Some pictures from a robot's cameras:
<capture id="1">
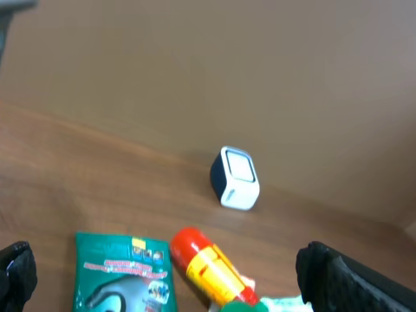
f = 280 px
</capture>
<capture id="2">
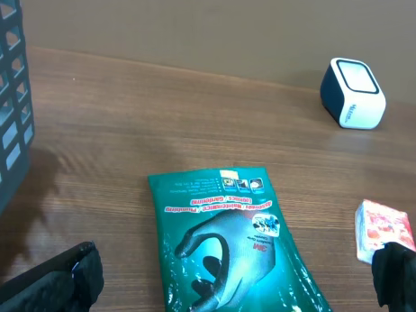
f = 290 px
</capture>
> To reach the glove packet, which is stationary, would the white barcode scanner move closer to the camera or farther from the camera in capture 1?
closer
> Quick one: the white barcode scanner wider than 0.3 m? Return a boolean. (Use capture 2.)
false
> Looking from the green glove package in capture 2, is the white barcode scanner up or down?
up
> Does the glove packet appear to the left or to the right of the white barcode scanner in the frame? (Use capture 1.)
left
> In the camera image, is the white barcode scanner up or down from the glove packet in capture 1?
up
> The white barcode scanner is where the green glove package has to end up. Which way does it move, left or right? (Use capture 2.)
right
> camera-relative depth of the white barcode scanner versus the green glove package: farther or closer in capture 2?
farther
